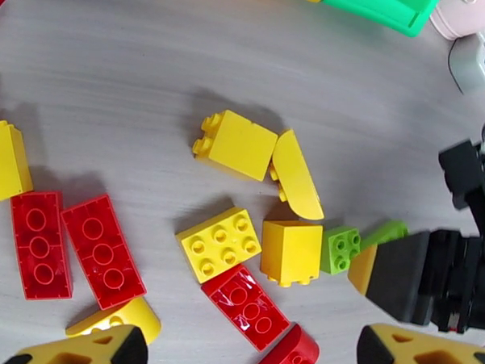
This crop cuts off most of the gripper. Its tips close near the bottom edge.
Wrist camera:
| the green bin seen at [404, 9] alignment move from the gripper's centerline (millimetres; count right and up as positive) | [152, 113] |
| lateral correction for the green lego seen at [341, 242] | right |
| fingertips to the green lego seen at [341, 242] along approach axis (millimetres) | 154 |
| fingertips to the green bin seen at [404, 9] along approach axis (millimetres) | 244 |
